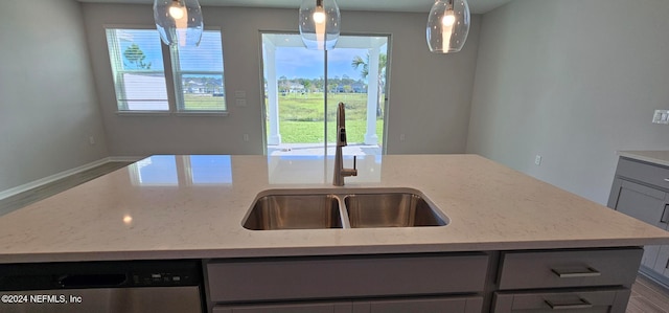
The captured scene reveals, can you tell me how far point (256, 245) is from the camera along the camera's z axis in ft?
2.36

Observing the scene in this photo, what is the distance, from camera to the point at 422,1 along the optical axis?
384cm

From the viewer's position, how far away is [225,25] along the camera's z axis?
14.0 feet

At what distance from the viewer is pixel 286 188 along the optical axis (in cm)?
116

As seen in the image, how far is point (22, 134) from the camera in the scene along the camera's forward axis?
3.33 metres

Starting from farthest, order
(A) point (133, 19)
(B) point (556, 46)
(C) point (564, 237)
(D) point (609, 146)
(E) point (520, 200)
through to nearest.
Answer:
(A) point (133, 19) > (B) point (556, 46) > (D) point (609, 146) > (E) point (520, 200) > (C) point (564, 237)

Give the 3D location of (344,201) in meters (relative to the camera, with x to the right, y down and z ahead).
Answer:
(0.04, 0.19, 1.14)

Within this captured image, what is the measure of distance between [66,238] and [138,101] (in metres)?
4.68

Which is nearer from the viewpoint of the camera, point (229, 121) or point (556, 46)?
point (556, 46)

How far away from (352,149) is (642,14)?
161 inches

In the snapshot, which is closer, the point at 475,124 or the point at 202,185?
the point at 202,185

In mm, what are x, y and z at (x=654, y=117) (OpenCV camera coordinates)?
(2472, -298, 2104)

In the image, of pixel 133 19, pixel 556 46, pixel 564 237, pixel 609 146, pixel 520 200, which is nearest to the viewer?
pixel 564 237

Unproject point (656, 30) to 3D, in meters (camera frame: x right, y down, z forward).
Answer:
(2.46, -0.96, 2.08)

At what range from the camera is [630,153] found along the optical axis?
1.85 m

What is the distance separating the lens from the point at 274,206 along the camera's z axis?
1.16m

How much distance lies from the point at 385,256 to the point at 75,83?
211 inches

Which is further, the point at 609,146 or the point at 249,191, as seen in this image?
the point at 609,146

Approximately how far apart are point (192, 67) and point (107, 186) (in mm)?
3903

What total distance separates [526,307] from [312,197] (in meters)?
0.81

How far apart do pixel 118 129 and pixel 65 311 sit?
4888 millimetres

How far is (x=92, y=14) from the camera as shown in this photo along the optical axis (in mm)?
4168

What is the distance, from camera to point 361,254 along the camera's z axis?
2.50 ft
